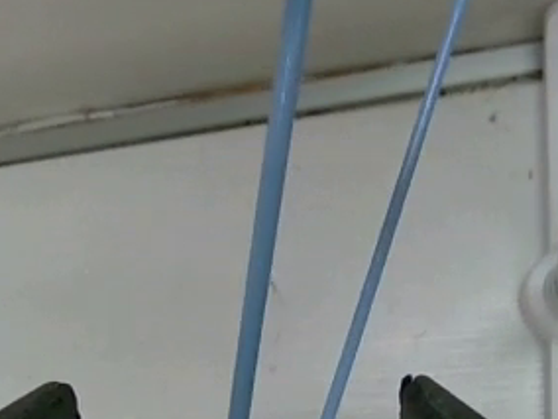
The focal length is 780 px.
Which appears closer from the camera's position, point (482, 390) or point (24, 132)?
point (482, 390)

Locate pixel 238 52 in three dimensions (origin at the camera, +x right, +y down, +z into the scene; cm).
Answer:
(-2.7, -10.4, 53.2)

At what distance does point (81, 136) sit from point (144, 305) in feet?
0.476

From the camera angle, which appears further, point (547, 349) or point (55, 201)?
point (55, 201)

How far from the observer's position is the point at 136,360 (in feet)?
1.682

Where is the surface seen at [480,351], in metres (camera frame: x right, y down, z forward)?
(0.121, 0.085, 0.462)

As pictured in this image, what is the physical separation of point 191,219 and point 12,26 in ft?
0.546

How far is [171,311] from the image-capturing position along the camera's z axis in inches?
20.42

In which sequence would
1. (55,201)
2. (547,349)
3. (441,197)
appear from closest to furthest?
(547,349) < (441,197) < (55,201)

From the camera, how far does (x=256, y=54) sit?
0.536 metres

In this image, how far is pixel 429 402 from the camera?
125mm

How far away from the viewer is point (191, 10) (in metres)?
0.489

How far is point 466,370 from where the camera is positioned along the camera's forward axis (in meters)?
0.460

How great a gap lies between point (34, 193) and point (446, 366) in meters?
0.324

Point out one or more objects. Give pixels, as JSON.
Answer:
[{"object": "hanger", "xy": [266, 211]}]

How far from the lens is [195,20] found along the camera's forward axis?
0.498 m

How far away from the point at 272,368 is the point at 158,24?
0.228 meters

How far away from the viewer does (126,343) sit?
518 mm
